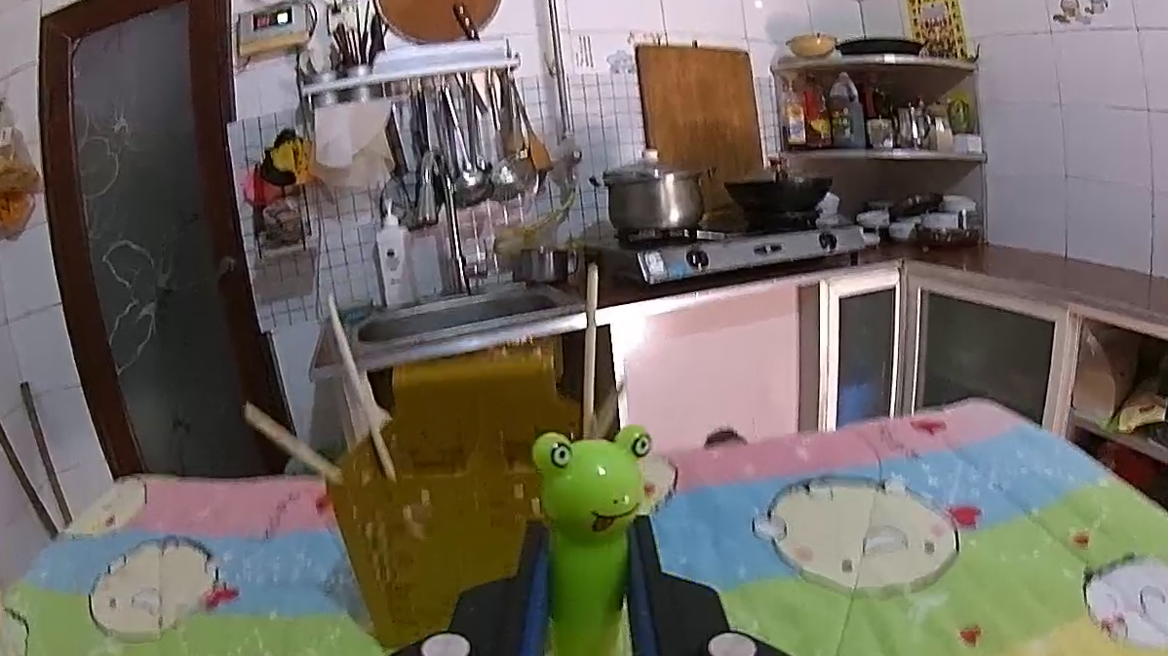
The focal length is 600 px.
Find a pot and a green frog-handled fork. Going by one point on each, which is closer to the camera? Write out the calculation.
Pot: pixel (649, 197), depth ≈ 139.9 cm
Green frog-handled fork: pixel (590, 483), depth ≈ 10.3 cm
Depths: 10.3 < 139.9
Closer to the camera: green frog-handled fork
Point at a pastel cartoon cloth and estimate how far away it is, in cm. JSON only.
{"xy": [958, 545], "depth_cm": 35.3}
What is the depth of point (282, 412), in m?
1.578
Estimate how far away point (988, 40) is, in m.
1.446
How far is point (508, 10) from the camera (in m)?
1.500
